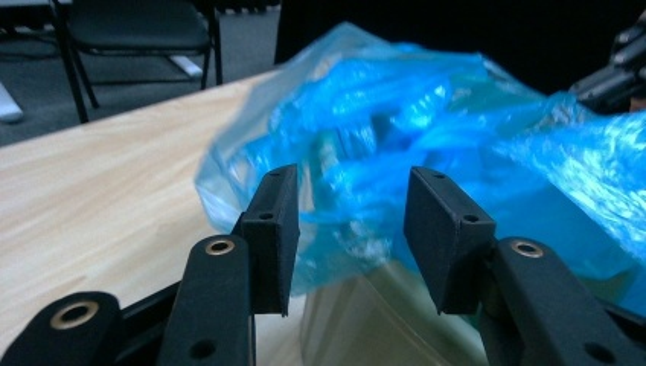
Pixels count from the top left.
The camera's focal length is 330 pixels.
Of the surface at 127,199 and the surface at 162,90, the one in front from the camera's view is the surface at 127,199.
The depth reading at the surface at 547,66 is 38.3in.
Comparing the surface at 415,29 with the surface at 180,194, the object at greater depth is the surface at 415,29.
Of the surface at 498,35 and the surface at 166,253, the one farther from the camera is the surface at 498,35.
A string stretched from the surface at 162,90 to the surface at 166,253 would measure 56.3in.
